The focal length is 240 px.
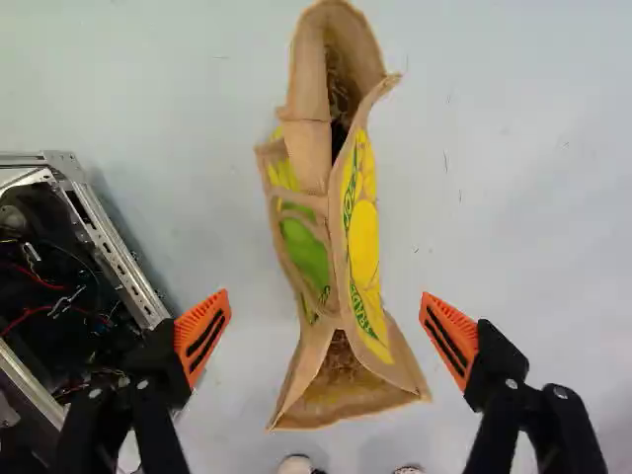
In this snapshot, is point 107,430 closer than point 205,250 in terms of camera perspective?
Yes

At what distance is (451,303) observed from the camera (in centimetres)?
62.2

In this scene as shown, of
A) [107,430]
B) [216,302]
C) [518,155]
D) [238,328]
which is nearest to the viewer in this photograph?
[107,430]

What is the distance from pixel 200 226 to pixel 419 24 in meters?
0.592

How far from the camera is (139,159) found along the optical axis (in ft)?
1.579

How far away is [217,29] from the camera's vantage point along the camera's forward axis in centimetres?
41.4

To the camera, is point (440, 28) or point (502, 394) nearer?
point (502, 394)

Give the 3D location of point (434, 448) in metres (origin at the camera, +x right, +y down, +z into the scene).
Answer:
(0.386, 0.712, 0.812)

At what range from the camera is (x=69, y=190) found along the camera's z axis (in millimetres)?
417

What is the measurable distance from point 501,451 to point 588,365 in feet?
3.486

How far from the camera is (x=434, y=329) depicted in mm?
156

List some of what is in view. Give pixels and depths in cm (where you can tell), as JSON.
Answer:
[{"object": "floor", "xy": [513, 197], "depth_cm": 53.6}, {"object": "looped handle", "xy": [308, 216]}]

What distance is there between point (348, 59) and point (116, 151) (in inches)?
20.59

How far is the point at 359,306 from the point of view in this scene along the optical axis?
1.187ft

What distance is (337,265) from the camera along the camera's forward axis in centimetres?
26.0

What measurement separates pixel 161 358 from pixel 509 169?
0.670 meters

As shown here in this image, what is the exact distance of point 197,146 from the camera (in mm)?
478

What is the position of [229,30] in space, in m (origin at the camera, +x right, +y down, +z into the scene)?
(-0.172, -0.391, 0.416)
